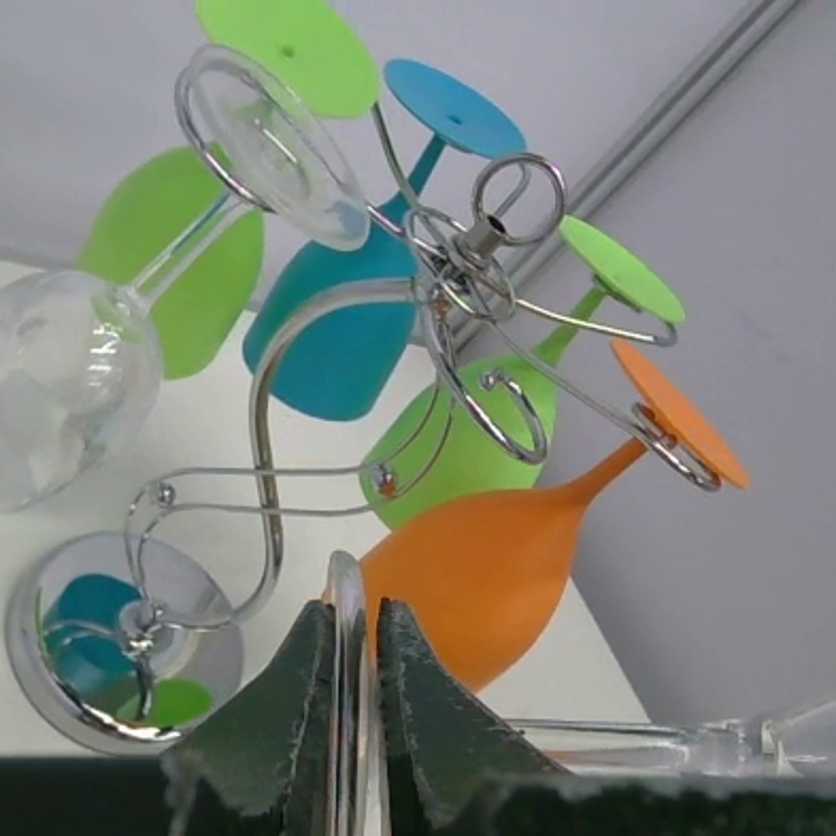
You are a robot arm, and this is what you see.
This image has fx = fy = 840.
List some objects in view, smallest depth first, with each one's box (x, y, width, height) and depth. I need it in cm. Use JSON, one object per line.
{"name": "green wine glass", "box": [196, 0, 185, 119], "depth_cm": 31.6}
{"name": "orange wine glass", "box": [362, 340, 387, 351], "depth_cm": 33.4}
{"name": "green wine glass", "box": [77, 147, 187, 232], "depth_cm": 35.6}
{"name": "green wine glass", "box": [360, 217, 325, 313], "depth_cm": 39.2}
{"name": "blue wine glass", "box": [243, 60, 282, 361], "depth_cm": 43.4}

